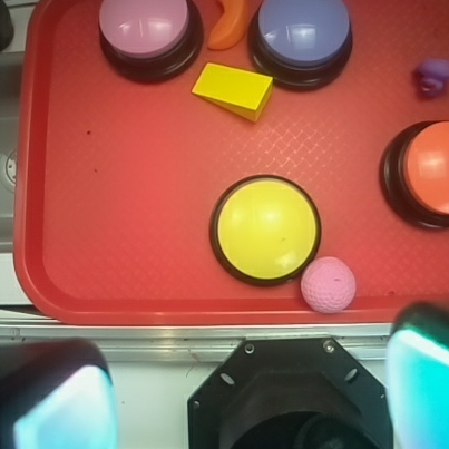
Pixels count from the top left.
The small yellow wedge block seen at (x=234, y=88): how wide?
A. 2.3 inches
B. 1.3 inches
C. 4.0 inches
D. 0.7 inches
B

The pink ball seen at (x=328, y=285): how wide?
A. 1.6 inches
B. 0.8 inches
A

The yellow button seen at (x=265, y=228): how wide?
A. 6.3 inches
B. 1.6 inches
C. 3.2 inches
C

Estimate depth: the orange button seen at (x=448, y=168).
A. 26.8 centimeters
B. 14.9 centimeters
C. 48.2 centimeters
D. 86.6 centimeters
A

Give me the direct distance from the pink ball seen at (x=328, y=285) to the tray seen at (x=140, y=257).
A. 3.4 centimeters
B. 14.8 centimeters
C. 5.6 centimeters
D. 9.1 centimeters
B

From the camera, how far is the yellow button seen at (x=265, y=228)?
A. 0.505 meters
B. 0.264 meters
B

